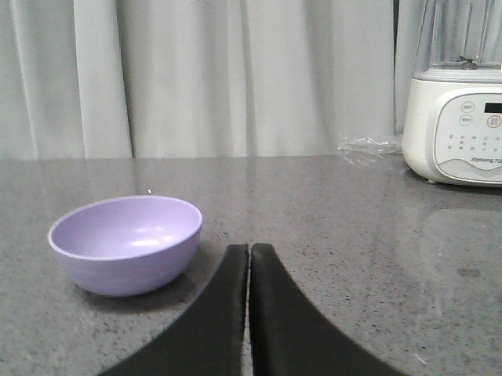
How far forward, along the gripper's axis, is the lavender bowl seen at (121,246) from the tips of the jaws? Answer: about 0.246 metres
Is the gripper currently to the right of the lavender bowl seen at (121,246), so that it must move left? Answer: yes
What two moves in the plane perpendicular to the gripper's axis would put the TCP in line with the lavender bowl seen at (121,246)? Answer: left: 0.130 metres; down: 0.139 metres
